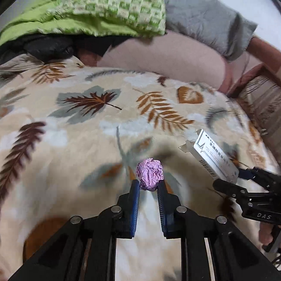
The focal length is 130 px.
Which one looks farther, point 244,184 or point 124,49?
point 124,49

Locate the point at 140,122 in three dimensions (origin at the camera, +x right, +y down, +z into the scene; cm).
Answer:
(0.0, -3.7, 26.9)

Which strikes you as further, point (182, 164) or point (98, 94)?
point (98, 94)

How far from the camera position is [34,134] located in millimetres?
182

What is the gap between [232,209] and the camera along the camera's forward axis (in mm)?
192

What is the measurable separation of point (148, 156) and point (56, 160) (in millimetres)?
153

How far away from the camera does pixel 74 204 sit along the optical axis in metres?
0.144

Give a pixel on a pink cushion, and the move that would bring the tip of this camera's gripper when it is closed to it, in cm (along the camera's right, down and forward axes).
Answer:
(162,62), offset (7.9, -36.0, 34.0)

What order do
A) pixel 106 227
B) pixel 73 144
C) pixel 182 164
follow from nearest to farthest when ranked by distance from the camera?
pixel 106 227 < pixel 73 144 < pixel 182 164

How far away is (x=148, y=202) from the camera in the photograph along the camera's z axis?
0.176 m

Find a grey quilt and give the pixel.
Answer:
(210, 28)

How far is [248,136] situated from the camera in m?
0.392

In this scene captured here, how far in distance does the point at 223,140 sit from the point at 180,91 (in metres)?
0.221

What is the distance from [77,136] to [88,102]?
0.314ft

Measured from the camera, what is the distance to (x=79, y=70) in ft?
1.180

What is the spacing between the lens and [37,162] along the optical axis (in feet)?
0.518

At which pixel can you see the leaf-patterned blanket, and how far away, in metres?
(74, 134), 0.209 metres

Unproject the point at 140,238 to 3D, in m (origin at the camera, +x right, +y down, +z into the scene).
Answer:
(-0.002, 0.126, 0.137)

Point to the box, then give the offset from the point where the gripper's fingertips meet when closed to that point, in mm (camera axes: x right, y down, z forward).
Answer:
(215,160), offset (100, -16, 40)

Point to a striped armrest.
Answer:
[279,112]

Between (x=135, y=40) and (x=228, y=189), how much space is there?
0.528 meters

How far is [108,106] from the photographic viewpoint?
27.3cm

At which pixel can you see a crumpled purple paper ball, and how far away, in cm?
(150,176), 11.8 cm
